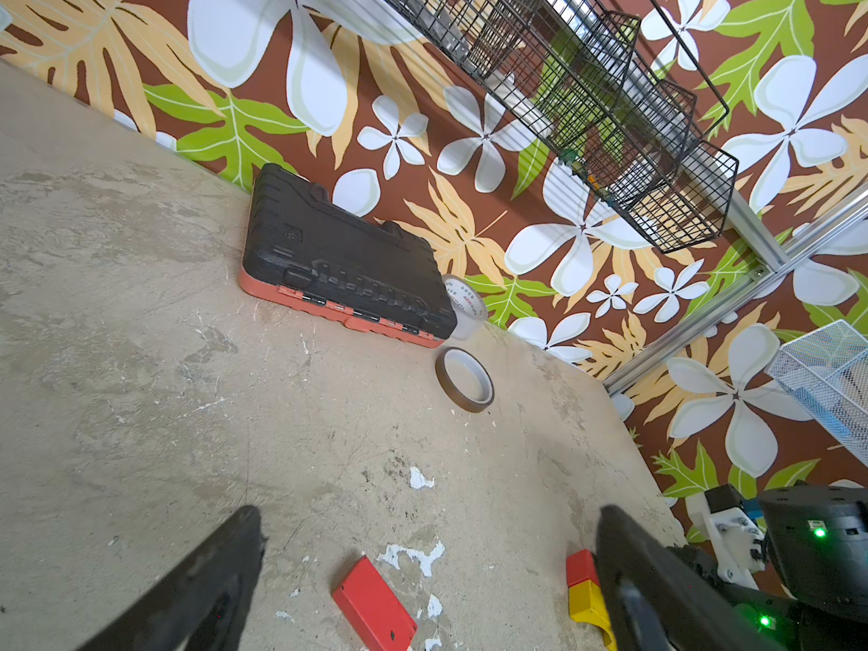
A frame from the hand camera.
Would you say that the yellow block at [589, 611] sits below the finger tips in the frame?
Yep.
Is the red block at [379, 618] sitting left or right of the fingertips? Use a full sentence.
The lateral correction needed for the red block at [379, 618] is to the left.
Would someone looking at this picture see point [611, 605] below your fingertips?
Yep.
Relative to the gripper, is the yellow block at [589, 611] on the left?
Nope
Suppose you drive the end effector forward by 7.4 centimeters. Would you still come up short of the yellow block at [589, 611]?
Yep
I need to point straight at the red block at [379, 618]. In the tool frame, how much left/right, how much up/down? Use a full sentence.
In gripper coordinates, pointing the fingers straight at the red block at [379, 618] calls for a shift of 3.3 centimeters left and 19.5 centimeters down.
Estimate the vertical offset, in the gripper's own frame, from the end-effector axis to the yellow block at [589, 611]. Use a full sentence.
The up/down offset of the yellow block at [589, 611] from the tool axis, in gripper coordinates, is 30.6 centimeters down.
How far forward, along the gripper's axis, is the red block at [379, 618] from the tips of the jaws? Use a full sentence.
The approach depth from the fingertips to the red block at [379, 618] is about 7.8 centimeters.
